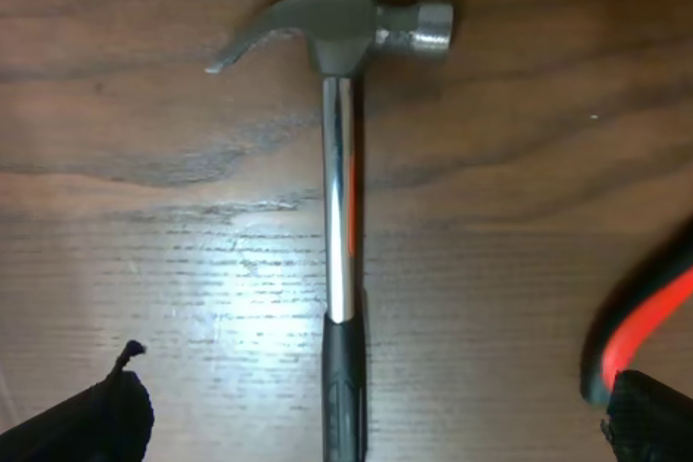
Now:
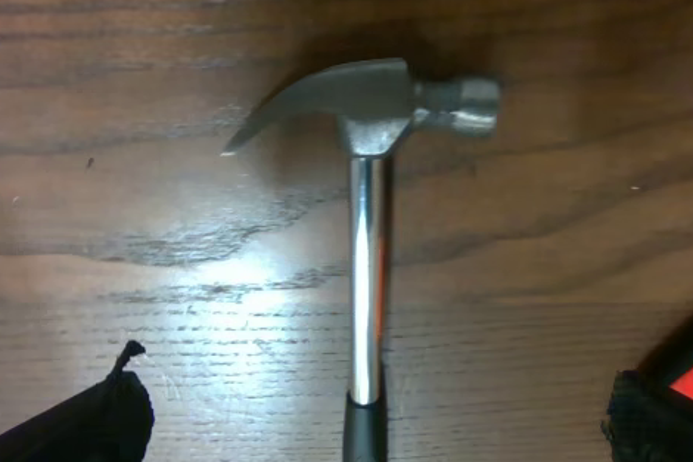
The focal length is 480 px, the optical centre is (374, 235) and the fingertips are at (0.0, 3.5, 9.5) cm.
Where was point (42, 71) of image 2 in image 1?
[54, 2]
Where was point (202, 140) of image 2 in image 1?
[193, 66]
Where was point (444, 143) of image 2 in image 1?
[412, 70]
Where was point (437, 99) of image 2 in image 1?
[396, 21]
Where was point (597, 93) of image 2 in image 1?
[554, 22]
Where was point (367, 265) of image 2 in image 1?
[340, 186]
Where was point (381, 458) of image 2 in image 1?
[358, 379]
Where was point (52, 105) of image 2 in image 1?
[63, 33]
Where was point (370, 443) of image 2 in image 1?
[346, 362]
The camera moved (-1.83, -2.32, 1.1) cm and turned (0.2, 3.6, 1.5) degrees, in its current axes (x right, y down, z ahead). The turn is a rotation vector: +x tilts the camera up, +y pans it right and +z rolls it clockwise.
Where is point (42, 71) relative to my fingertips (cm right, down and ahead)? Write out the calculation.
Same point in image 1: (54, 2)
Lens distortion: small
Without the rotation = (54, 2) rotated by (-0.2, -3.6, -1.5) degrees = (3, 3)
Disparity in y = 3 − 71 = -68 px
Pixels from centre = 3 − 235 = -232 px
Depth = (focal length × move down − pixels from centre × move ahead) ÷ disparity = (480 × (-2.32) − (-232) × 1.1) ÷ (-68) = (-1113.6 − (-255.2)) ÷ (-68) = -858.4 ÷ (-68) = 12.6 cm
Right of the camera = (x − centre x) × depth ÷ focal length = (42 − 374) × 12.6 ÷ 480 = -8.7 cm
Down from the camera = (y − centre y) × depth ÷ focal length = (71 − 235) × 12.6 ÷ 480 = -4.3 cm
Offset = (right, down, depth) − fingertips = (-8.7, -4.3, 12.6) − (0.0, 3.5, 9.5) = (-8.7, -7.8, 3.1) cm
Is that point where the fingertips would close? no
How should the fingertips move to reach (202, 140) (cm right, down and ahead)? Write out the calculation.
Same point in image 1: (193, 66)
Lens distortion: small
Without the rotation = (193, 66) rotated by (-0.2, -3.6, -1.5) degrees = (153, 69)
Disparity in y = 69 − 140 = -71 px
Pixels from centre = 69 − 235 = -166 px
Depth = (focal length × move down − pixels from centre × move ahead) ÷ disparity = (480 × (-2.32) − (-166) × 1.1) ÷ (-71) = (-1113.6 − (-182.6)) ÷ (-71) = -931 ÷ (-71) = 13.1 cm
Right of the camera = (x − centre x) × depth ÷ focal length = (202 − 374) × 13.1 ÷ 480 = -4.7 cm
Down from the camera = (y − centre y) × depth ÷ focal length = (140 − 235) × 13.1 ÷ 480 = -2.6 cm
Offset = (right, down, depth) − fingertips = (-4.7, -2.6, 13.1) − (0.0, 3.5, 9.5) = (-4.7, -6.1, 3.6) cm
Is that point where the fingertips would close? no
